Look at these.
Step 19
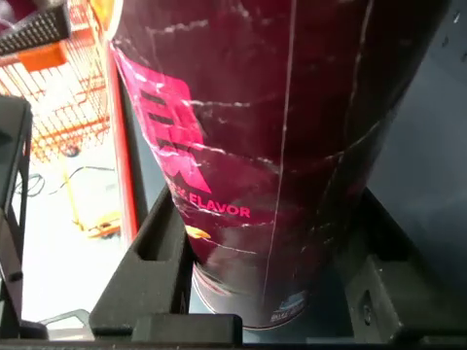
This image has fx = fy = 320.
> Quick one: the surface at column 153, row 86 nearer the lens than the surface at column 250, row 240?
yes
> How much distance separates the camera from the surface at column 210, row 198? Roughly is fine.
I'd estimate 7 cm.
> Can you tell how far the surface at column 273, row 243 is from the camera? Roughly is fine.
Roughly 8 cm from the viewpoint.
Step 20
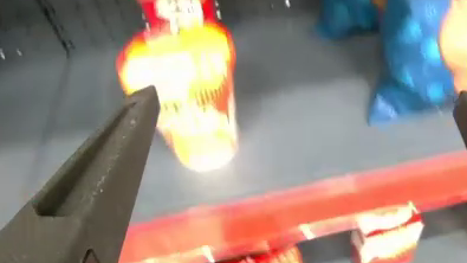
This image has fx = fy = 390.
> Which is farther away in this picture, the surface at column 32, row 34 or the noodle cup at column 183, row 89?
The surface at column 32, row 34 is further.
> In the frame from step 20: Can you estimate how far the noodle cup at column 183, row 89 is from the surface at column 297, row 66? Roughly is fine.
approx 19 cm
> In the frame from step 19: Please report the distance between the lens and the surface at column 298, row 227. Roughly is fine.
I'd estimate 7 cm.
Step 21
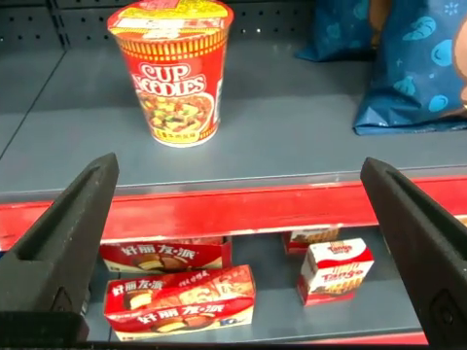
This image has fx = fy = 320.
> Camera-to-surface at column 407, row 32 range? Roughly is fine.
I'd estimate 29 cm.
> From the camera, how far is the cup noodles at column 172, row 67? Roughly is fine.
Looks like 24 cm.
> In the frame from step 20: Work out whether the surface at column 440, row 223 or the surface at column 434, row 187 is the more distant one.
It's the surface at column 440, row 223.
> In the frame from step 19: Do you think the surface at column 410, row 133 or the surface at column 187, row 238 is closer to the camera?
The surface at column 187, row 238 is in front.
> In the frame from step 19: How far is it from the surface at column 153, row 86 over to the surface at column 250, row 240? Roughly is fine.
I'd say 4 cm.
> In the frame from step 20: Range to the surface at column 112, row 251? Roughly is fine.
Its depth is about 10 cm.
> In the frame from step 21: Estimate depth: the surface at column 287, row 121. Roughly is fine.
Somewhere near 33 cm.
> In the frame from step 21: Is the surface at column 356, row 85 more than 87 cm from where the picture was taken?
no
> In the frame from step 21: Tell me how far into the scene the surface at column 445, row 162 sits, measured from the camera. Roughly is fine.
Close to 29 cm.
